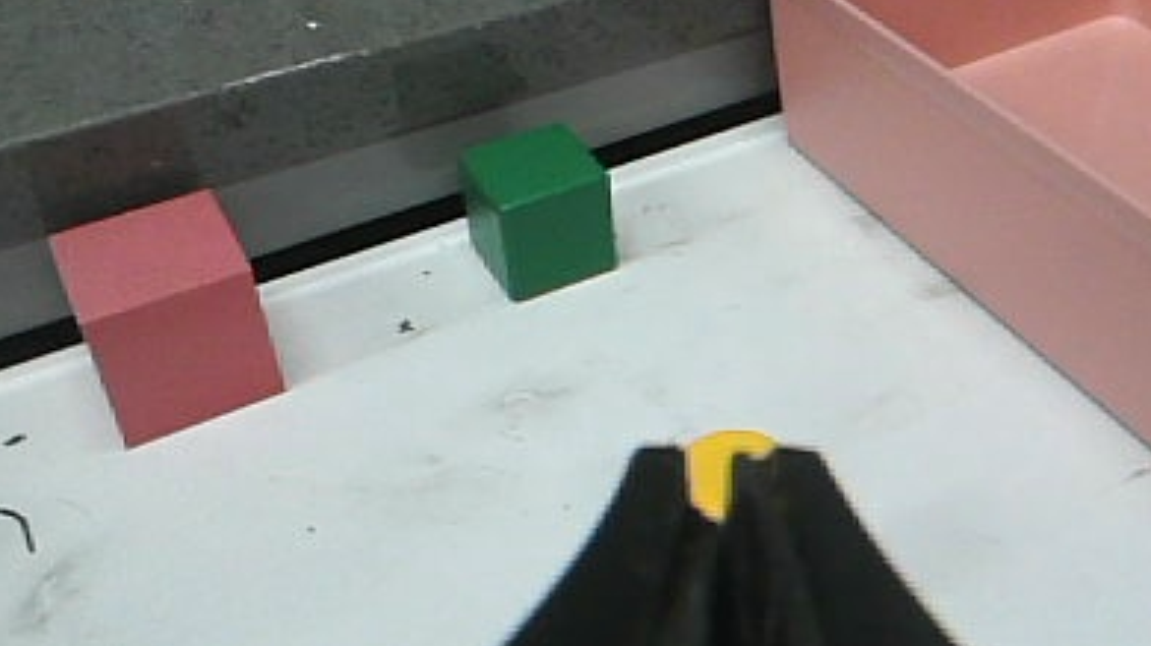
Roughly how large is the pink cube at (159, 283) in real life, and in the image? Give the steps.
True size ≈ 8.1 cm
Edge pixels: (133, 212), (209, 416)
Apparent size = √((209 − 133)² + (416 − 212)²) = 218 px
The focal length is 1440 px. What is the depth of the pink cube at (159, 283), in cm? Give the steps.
Distance = focal length × true size ÷ apparent size = 1440 × 8.1 ÷ 218 = 53.5 cm
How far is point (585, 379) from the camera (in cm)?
55.5
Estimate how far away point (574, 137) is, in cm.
60.2
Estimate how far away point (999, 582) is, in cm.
46.9
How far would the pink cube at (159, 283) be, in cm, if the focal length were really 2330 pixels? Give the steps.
Distance = focal length × true size ÷ apparent size = 2330 × 8.1 ÷ 218 = 86.6 cm
